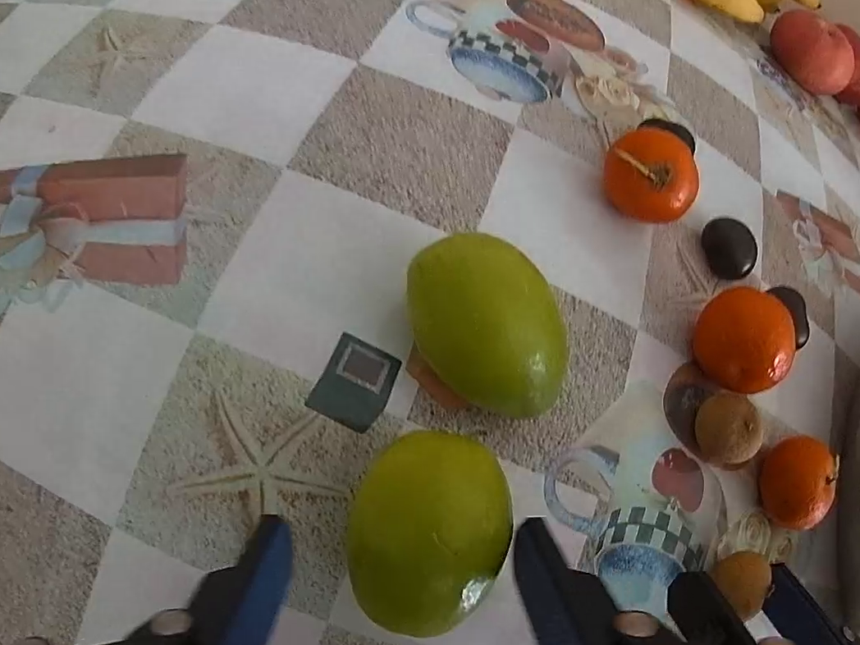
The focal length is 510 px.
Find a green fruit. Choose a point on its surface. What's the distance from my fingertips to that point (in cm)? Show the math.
Where the fingertips would meet: at (396, 524), depth ≈ 13.1 cm
Green fruit: at (432, 505), depth ≈ 10.8 cm
Forward = object depth - fingertip depth = 10.8 - 13.1 = -2.3 cm
Right of the fingertips ≈ 0.8 cm
Down from the fingertips ≈ -1.0 cm
Distance = √(forward² + right² + down²) = √((-2.3)² + 0.8² + (-1.0)²) = 2.6 cm
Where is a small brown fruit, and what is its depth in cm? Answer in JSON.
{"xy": [728, 423], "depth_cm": 14.5}
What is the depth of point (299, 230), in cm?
15.0
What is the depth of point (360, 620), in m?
0.132
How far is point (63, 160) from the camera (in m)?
0.139
